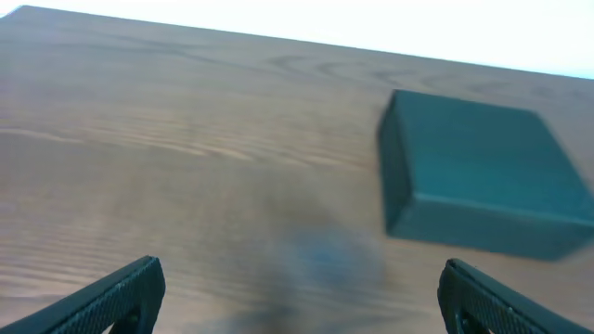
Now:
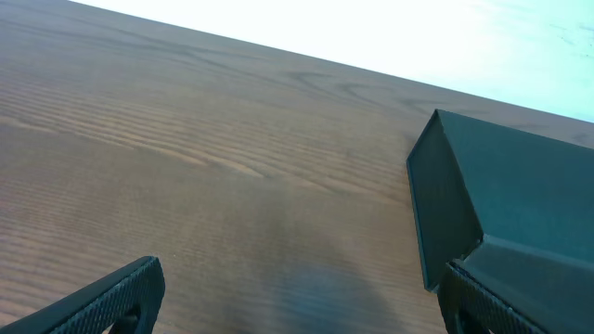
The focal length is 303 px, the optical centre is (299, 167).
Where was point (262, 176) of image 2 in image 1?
[254, 160]
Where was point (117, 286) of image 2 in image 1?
on the gripper
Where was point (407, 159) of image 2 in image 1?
[377, 131]
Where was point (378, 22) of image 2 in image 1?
[349, 1]
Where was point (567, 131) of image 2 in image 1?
[529, 86]
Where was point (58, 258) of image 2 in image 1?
[111, 239]
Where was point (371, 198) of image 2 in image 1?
[346, 168]
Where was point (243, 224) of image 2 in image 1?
[243, 200]
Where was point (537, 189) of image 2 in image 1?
[469, 152]
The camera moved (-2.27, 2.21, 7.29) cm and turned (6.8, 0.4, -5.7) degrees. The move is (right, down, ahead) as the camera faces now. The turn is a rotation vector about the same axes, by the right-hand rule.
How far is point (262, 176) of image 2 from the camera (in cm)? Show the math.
In image 1: (254, 160)
Lens distortion: small
Without the rotation = (254, 160) rotated by (-6.8, -0.4, 5.7) degrees = (251, 191)
Disparity in y = 191 - 176 = 15 px
Pixels from centre = 191 - 167 = 24 px
Depth = (focal length * move down - pixels from centre * move ahead) / disparity = (303 * 2.21 - 24 * 7.29) / 15 = (669.63 - 174.96) / 15 = 494.67 / 15 = 33.0 cm
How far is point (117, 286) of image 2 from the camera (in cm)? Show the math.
In image 1: it moves with the camera, so can't triangulate
Estimated depth ~ 7.3 cm
